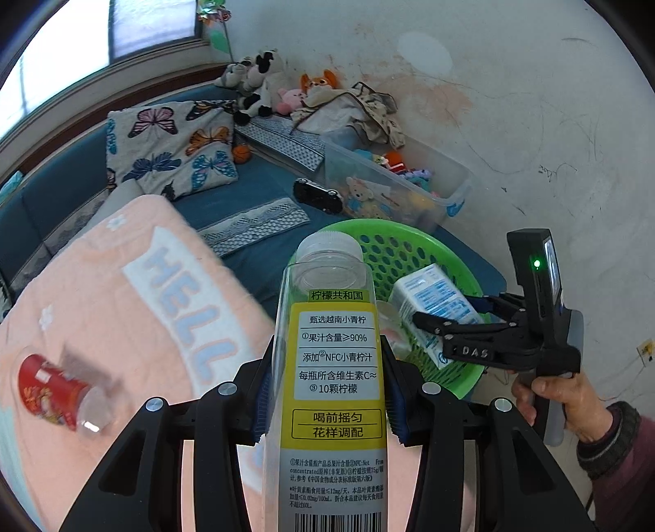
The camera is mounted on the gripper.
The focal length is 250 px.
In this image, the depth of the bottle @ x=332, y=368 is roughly 0.086m.
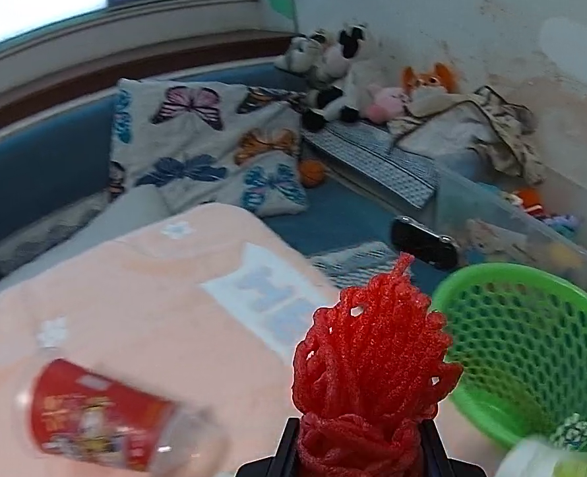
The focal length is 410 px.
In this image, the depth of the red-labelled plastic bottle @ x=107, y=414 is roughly 0.236m.
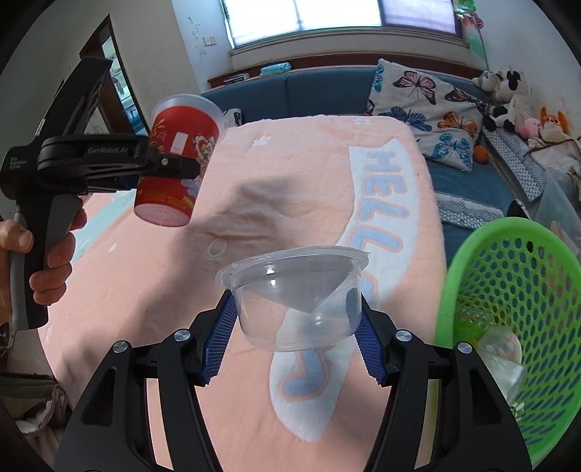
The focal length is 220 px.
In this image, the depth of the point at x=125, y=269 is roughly 0.245m.
